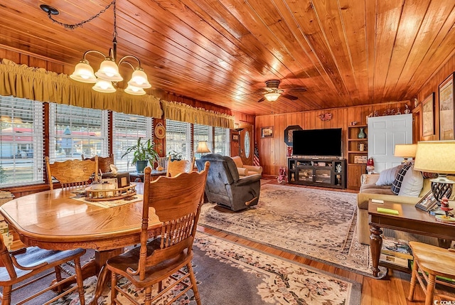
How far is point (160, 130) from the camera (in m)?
4.541
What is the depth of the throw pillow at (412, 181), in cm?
235.5
